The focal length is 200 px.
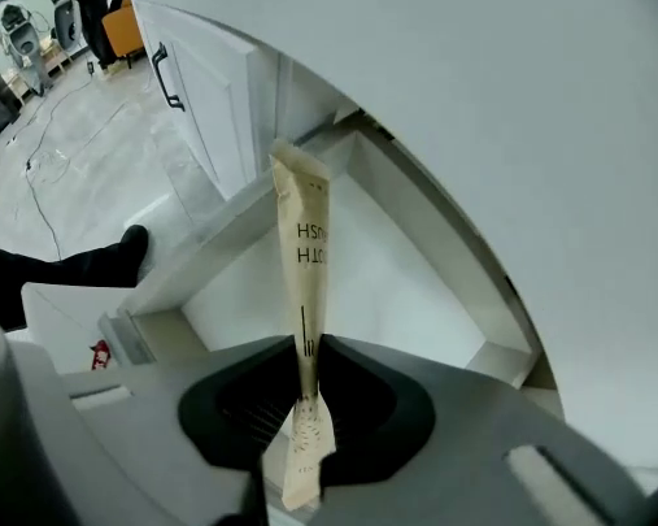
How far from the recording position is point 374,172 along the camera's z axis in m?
0.14

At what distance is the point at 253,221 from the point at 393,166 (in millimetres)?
102

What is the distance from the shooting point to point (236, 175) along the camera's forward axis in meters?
0.21

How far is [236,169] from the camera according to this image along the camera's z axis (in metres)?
0.19

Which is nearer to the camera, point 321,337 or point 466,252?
point 321,337

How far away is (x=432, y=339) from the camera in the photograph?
0.540 feet

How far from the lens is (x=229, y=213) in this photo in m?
0.11

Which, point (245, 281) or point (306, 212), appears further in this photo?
point (245, 281)

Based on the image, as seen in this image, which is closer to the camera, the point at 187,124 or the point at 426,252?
the point at 426,252

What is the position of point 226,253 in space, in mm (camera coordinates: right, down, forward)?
(-73, -6, 129)

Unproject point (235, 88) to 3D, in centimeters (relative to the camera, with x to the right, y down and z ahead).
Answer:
(-5.5, -10.3, 8.3)

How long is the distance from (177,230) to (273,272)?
0.66 metres

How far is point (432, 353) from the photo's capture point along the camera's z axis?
6.51 inches

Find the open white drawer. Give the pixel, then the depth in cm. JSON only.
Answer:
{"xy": [399, 307], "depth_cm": 16.3}

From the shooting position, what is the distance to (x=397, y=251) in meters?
0.16

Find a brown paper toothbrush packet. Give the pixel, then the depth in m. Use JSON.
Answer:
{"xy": [304, 268], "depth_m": 0.097}

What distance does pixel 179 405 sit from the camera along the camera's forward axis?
1.80 inches

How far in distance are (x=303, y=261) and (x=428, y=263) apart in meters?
0.12

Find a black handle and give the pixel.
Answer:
(165, 78)

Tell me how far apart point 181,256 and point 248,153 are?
0.09 meters
